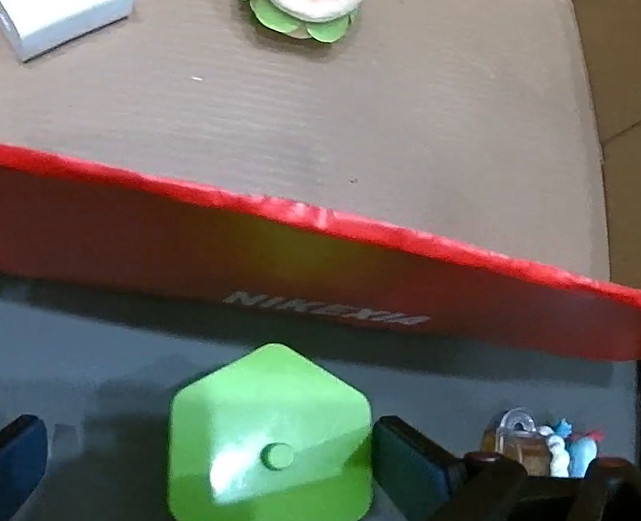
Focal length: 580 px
In this picture, how far from the camera is the surface at (424, 378)? 20.7 cm
Is the surface at (629, 123) nearer to the point the photo was taken from than the surface at (107, 286)? no
need distance the surface at (182, 133) to the surface at (424, 378) 12.2 cm
how far behind the surface at (14, 199), depth-wise, is the surface at (429, 183)? 13.2 cm
Which is at less depth: the surface at (333, 257) or the surface at (182, 133)? the surface at (333, 257)
How long would a straight line from the surface at (333, 257) to the surface at (107, 286) be? 8.9 cm
